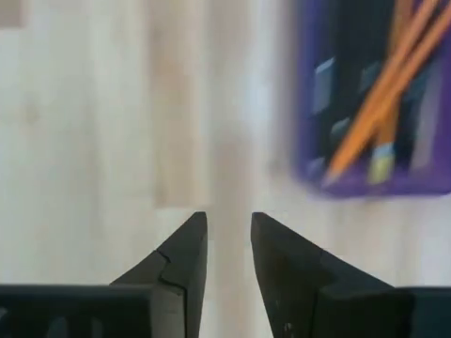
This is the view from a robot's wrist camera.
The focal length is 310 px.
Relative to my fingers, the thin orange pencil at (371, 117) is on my right.
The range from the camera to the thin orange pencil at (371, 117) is 0.238 m.
